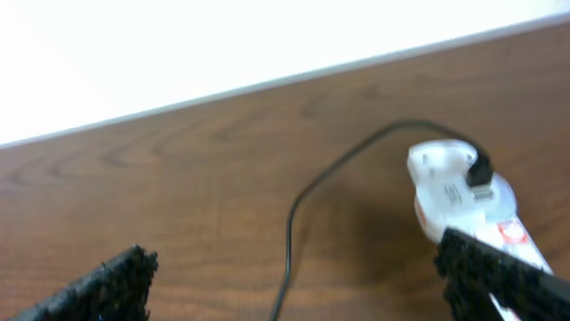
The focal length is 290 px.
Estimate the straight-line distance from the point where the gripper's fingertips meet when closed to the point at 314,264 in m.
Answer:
0.208

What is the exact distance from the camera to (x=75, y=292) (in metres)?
0.066

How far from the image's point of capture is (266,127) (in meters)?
0.432

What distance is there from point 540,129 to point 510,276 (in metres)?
0.348

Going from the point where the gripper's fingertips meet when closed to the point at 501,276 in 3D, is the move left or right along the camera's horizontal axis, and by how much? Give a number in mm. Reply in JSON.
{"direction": "right", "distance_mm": 51}

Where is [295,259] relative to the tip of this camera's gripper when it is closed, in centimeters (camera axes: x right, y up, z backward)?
(1.3, -6.8, -20.1)

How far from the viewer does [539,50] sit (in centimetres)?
39.2

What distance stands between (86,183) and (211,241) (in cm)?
26.6

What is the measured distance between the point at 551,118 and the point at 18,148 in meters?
0.879

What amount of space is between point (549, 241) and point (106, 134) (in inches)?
25.07

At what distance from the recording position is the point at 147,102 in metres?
0.530

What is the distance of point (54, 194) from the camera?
1.504 ft

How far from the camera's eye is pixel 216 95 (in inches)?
20.37

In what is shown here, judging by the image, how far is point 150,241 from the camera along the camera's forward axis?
1.163 feet

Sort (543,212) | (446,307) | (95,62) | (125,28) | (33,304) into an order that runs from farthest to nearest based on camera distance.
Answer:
(95,62)
(125,28)
(33,304)
(543,212)
(446,307)

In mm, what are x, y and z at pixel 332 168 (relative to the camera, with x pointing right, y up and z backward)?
(62, -12, -355)

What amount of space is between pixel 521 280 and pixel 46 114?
711mm

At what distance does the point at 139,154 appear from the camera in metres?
0.468

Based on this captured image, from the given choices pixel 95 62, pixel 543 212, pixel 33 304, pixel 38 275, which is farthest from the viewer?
pixel 95 62

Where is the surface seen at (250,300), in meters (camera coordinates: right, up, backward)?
(-0.031, -0.138, -0.281)

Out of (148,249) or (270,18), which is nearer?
(148,249)

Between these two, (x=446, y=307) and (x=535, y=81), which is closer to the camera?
(x=446, y=307)

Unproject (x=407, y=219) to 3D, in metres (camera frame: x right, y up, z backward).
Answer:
(0.127, -0.062, -0.293)

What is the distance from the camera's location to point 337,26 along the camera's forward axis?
426mm

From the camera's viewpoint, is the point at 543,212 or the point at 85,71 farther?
the point at 85,71

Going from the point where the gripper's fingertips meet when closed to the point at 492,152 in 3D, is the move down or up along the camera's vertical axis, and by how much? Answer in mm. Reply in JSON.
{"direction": "up", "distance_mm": 43}

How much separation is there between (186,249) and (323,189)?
0.174 m
